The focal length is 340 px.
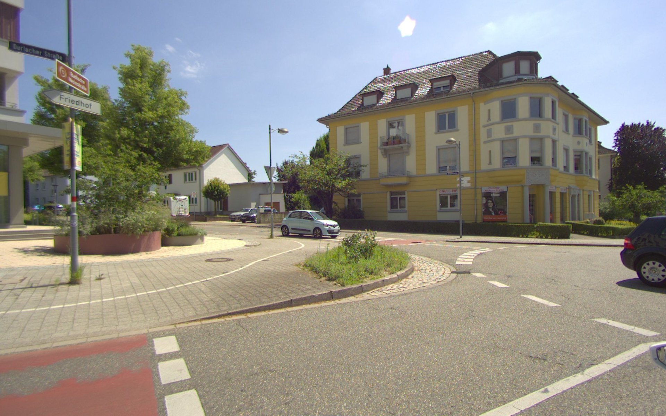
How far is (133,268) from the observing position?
25.6 ft

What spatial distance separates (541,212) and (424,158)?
33.0 feet

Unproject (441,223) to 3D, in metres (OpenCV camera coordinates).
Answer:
(7.38, 0.86, 23.77)

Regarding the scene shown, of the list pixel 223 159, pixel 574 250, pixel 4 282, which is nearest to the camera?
pixel 4 282

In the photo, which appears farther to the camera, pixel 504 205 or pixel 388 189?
pixel 388 189

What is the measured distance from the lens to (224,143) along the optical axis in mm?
48422

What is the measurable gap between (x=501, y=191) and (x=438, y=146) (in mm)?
8753

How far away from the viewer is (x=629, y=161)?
46065mm

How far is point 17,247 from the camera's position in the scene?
10.6 metres

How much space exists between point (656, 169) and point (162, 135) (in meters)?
58.8

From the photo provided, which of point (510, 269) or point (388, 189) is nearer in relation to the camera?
point (510, 269)

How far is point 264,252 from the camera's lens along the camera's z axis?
1088 cm

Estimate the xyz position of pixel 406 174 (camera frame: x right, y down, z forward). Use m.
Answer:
(6.39, -3.16, 30.77)

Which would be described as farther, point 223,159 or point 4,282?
point 223,159

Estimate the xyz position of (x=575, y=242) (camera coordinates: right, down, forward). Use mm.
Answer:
(12313, 1558, 17540)

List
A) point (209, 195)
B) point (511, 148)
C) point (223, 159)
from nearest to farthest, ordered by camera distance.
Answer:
point (511, 148) → point (209, 195) → point (223, 159)

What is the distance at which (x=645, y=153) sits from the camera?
4367 centimetres

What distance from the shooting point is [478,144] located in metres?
28.1

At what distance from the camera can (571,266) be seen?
9.41 m

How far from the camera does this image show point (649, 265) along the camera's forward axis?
6.98 m

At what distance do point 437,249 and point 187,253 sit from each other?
923cm

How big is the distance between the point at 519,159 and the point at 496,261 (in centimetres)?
1877

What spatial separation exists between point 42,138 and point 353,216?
21.4 m
